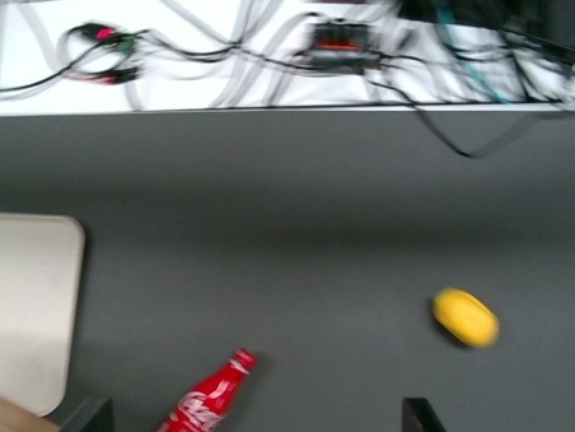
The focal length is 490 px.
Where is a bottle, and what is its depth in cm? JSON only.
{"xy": [199, 410], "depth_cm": 59.7}
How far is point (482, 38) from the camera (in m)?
0.714
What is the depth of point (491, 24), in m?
0.701
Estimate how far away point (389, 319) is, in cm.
65.3
